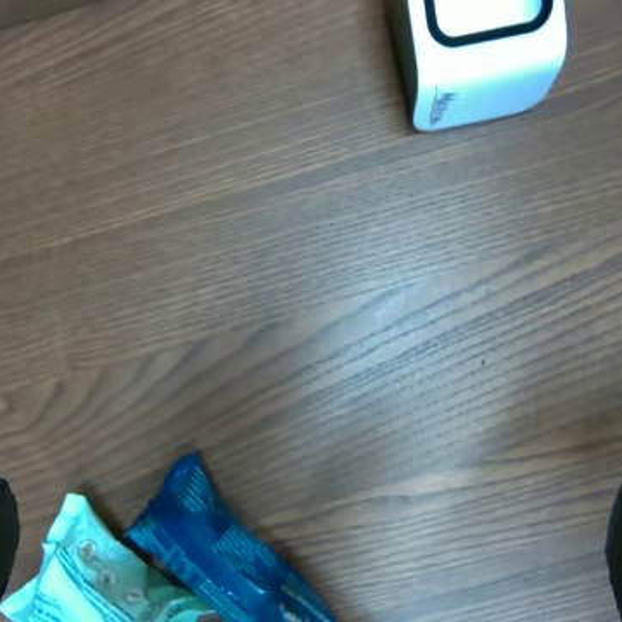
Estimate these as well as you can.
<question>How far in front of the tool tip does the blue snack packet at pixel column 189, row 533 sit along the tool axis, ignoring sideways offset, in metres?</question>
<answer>0.160 metres ahead.</answer>
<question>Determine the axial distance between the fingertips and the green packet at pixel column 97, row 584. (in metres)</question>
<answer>0.143 metres in the pointing direction.</answer>
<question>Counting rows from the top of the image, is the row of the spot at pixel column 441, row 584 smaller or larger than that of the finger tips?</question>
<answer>The row number is larger for the spot at pixel column 441, row 584.</answer>
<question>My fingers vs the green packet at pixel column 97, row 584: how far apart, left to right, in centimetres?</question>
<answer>11.6 centimetres left.</answer>
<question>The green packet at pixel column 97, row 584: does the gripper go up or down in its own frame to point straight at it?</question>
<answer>Shift down.</answer>
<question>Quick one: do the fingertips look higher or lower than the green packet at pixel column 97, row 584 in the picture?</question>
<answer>In the picture, the fingertips appear higher than the green packet at pixel column 97, row 584.</answer>
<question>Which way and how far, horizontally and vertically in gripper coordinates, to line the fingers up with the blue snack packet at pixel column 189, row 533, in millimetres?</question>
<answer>It's 65 millimetres left and 180 millimetres down.</answer>
